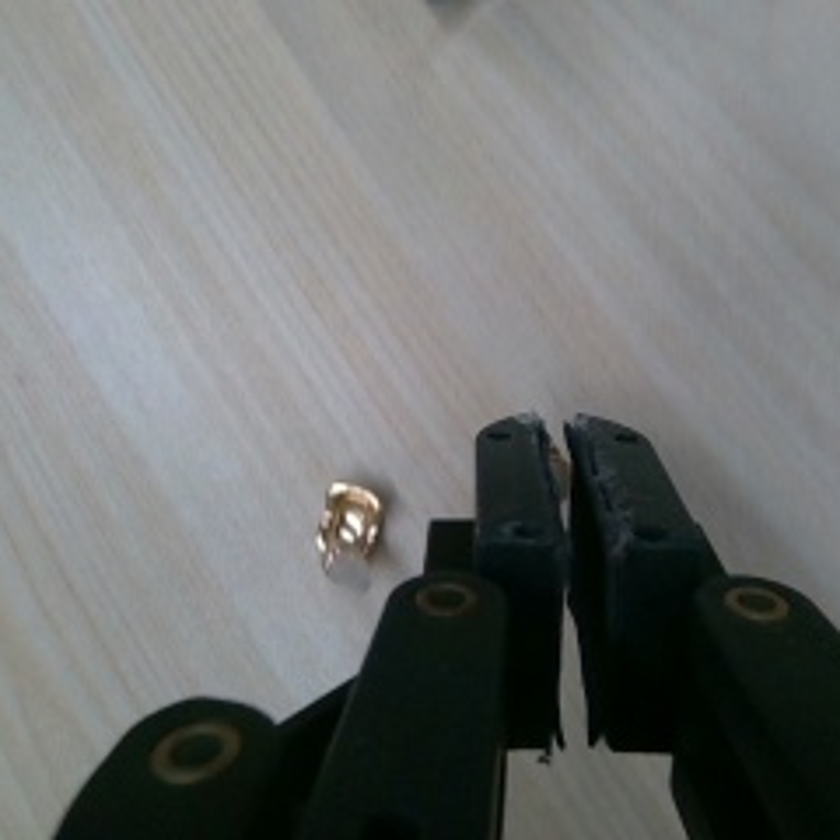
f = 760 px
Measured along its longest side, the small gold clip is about 1.6 cm.
